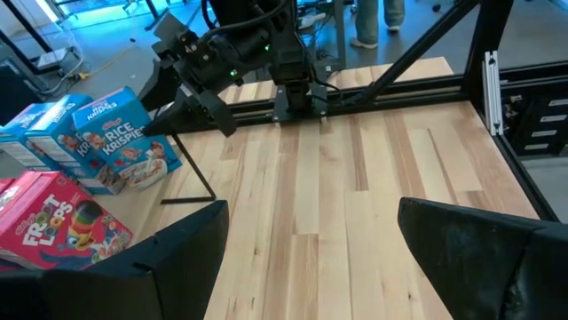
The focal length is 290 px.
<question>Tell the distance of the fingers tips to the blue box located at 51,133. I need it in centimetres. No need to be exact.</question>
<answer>The blue box located at 51,133 is 35cm away.</answer>
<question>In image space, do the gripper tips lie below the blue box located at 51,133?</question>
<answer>Yes.</answer>
